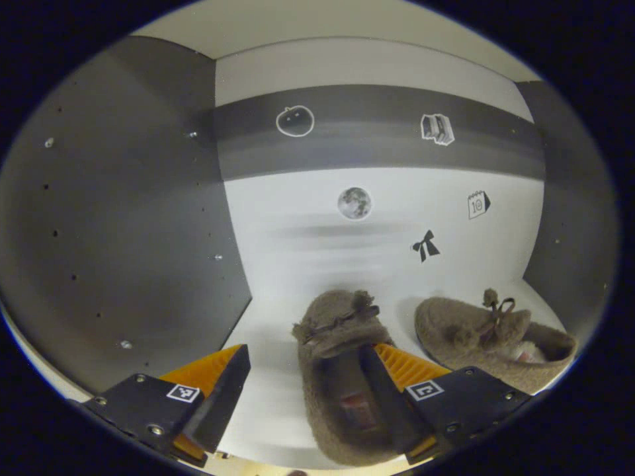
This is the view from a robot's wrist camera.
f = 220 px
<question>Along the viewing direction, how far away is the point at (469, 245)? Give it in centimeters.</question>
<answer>Roughly 24.8 centimeters.</answer>
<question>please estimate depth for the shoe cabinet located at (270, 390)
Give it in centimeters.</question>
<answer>The depth is 16.2 centimeters.</answer>
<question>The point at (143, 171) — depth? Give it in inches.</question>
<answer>Roughly 4.5 inches from the viewpoint.</answer>
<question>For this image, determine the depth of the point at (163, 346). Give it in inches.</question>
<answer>4.7 inches, roughly.</answer>
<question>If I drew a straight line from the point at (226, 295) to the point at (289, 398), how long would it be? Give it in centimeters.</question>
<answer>I'd say 16.1 centimeters.</answer>
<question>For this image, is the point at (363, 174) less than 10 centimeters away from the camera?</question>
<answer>no</answer>
